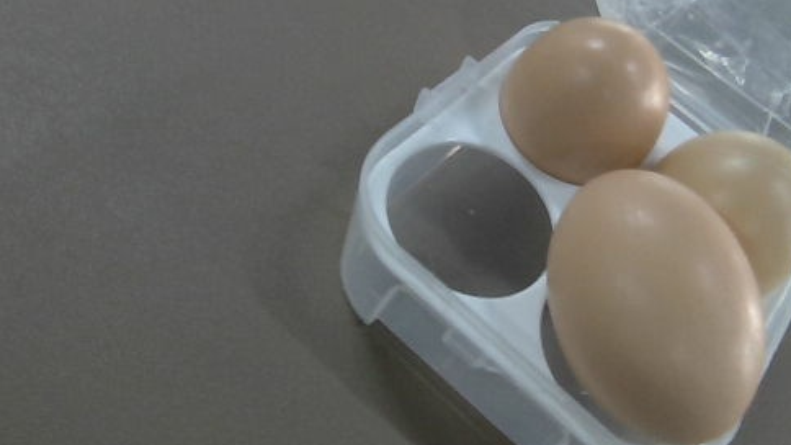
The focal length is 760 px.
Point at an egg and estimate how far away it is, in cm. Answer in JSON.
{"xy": [585, 97], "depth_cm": 17.9}
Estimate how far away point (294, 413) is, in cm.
17.1
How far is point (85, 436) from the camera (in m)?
0.155
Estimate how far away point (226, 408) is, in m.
0.167
